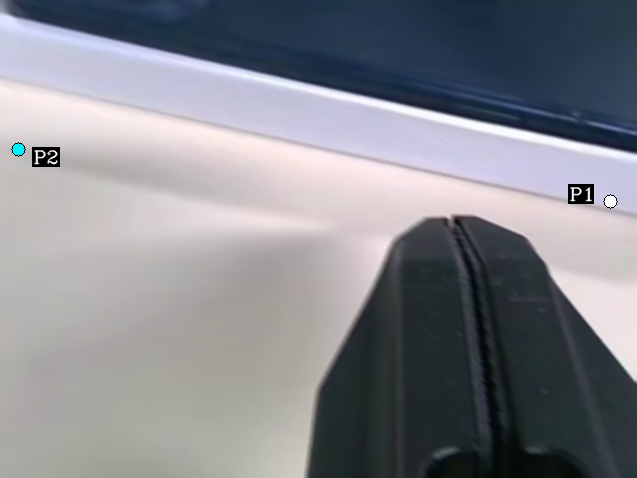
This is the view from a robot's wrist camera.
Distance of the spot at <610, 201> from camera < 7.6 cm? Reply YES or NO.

NO

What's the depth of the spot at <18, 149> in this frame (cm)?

14.4 cm

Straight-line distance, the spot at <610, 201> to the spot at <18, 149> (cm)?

12.6 cm

